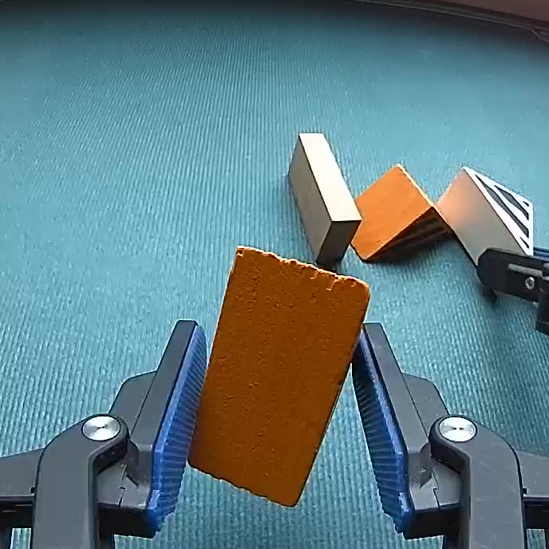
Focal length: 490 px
Where along the depth axis is the plain wooden block at (325, 204), counting from the camera? (Unit: centimeters) Its depth is about 20.9 cm.
Would you say the orange wooden block at (290, 320) is wider than 6 cm? (yes/no) No.
